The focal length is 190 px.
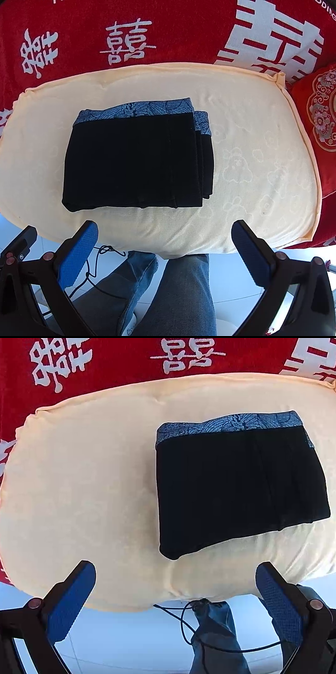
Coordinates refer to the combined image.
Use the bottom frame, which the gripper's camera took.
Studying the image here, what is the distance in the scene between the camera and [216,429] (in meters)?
0.289

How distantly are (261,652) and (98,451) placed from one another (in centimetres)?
116.7

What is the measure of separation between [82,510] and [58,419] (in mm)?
303

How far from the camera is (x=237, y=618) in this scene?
0.780 metres

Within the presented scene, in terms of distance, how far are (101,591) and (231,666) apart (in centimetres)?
30.8

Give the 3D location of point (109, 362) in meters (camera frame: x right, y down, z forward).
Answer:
(-0.149, -0.359, 0.370)

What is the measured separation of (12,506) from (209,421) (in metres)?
0.514

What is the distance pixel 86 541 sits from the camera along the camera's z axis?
36.2 cm

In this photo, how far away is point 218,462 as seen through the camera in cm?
27.8

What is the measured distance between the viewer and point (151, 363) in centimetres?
38.9

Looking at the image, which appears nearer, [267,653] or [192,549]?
[192,549]

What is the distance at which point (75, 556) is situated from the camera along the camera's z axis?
35.8 cm

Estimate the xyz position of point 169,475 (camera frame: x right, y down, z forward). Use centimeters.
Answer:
(0.2, -4.6, 28.9)

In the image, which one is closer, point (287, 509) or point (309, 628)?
point (309, 628)

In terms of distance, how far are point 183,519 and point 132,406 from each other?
33.5cm

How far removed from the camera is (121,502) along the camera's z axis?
0.371 metres

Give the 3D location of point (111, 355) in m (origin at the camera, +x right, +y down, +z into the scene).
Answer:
(-0.142, -0.368, 0.354)

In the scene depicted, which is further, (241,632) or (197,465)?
(241,632)

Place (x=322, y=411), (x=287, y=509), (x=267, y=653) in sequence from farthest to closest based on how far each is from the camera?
1. (x=267, y=653)
2. (x=322, y=411)
3. (x=287, y=509)

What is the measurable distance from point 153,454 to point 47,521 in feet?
0.921

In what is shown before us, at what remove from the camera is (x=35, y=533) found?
37.5 cm

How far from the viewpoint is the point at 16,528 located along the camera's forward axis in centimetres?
38.3

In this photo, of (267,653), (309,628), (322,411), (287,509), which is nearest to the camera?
(309,628)
